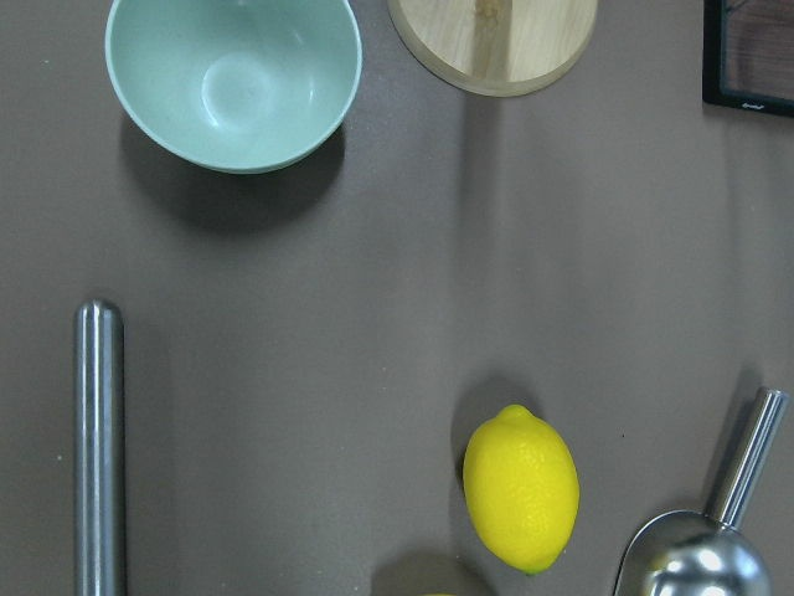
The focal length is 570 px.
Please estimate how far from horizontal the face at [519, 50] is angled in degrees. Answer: 2
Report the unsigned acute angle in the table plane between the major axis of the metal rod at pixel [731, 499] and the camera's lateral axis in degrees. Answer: 67
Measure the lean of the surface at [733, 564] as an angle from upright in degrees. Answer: 73
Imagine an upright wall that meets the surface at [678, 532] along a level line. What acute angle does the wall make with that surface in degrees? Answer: 40
